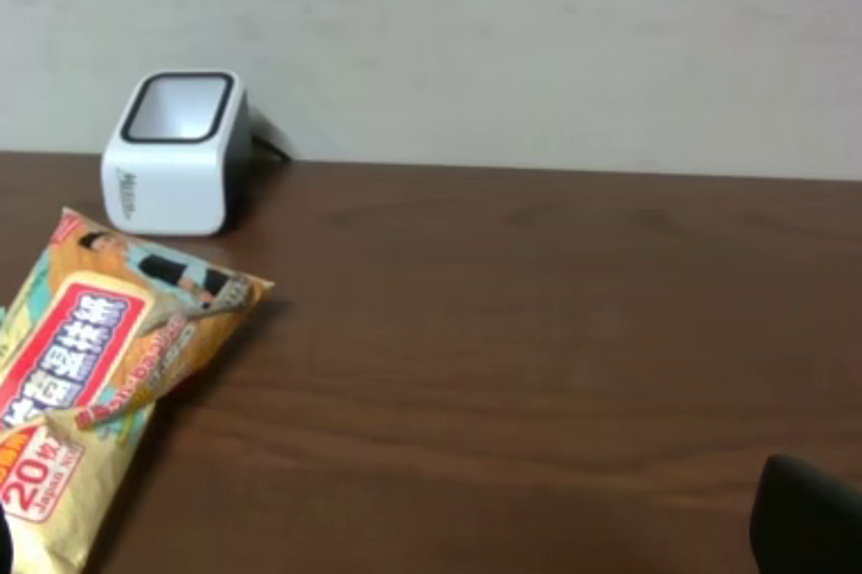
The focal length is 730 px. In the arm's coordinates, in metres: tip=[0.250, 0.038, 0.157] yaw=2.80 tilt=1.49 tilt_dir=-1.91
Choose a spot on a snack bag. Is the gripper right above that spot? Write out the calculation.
Snack bag: at (124, 316)
Going straight down, the gripper lands: below the picture
Gap right in the picture ≈ -0.117 m
Gap up in the picture ≈ 0.223 m
Picture right, in the arm's axes = (cos(yaw), sin(yaw)) = (cos(2.80), sin(2.80)) = (-0.942, 0.335)
Picture up, in the arm's axes = (-sin(yaw), cos(yaw)) = (-0.335, -0.942)
Move = gap right × picture right + gap up × picture up = -0.117 × (-0.942, 0.335) + 0.223 × (-0.335, -0.942) = (0.036, -0.249) m
Target = tip + move = (0.250, 0.038) + (0.036, -0.249) = (0.286, -0.211) m
Distance to move = √(0.036² + (-0.249)²) = 0.252 m
Lined up (within 0.02 m)? 0.252 ≥ 0.02, so no
